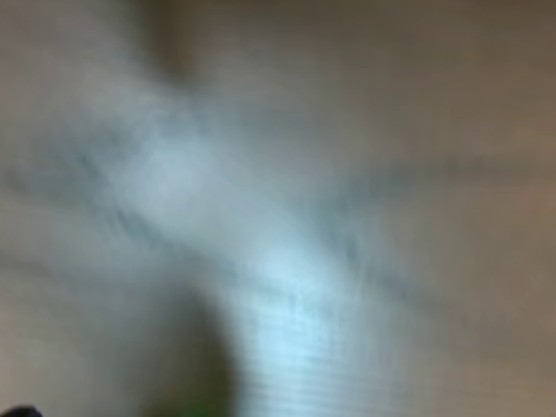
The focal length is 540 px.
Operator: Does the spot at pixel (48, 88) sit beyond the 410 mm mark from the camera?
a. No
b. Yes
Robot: a
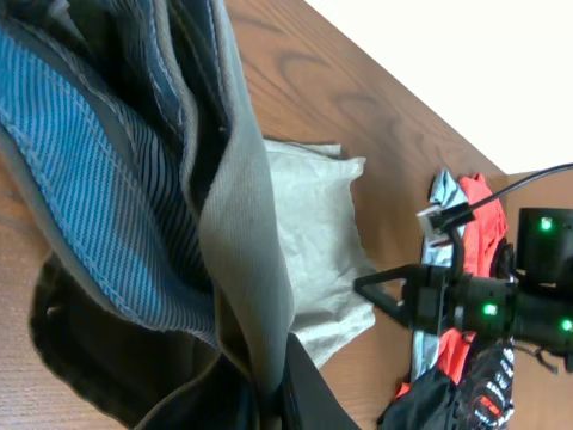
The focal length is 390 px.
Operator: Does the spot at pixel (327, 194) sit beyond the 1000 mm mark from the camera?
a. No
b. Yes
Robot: a
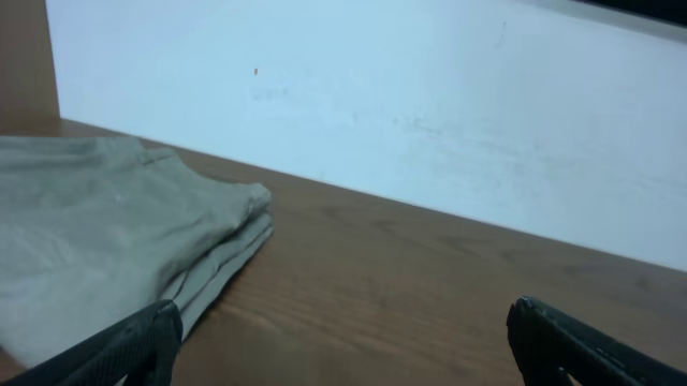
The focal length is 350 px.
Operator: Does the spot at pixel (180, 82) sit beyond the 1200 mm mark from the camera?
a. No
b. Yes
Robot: a
